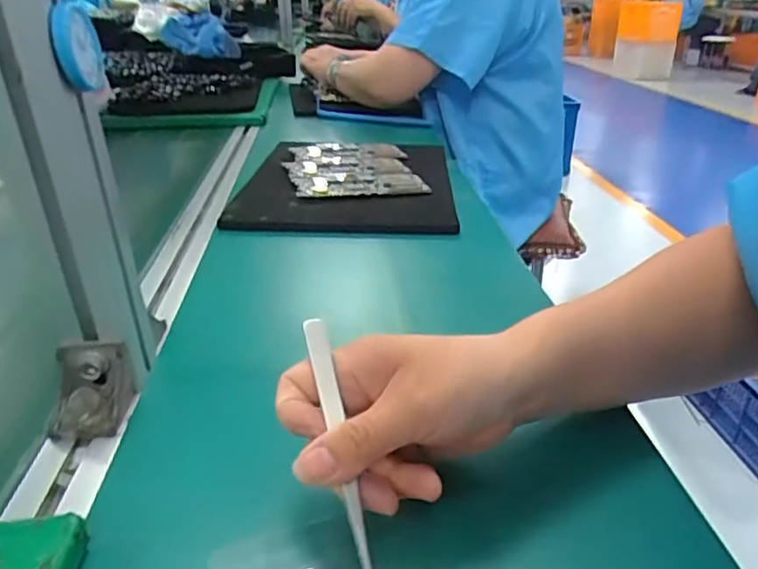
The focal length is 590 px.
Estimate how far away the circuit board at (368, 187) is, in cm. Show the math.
Opposite edges: (296, 188), (426, 184)
True size ≈ 16.2 cm
Size in the image = sqrt((426 - 296)^2 + (188 - 184)^2) = 130 px
Depth = focal length * true size / size in the image = 590 * 16.2 / 130 = 73.5 cm
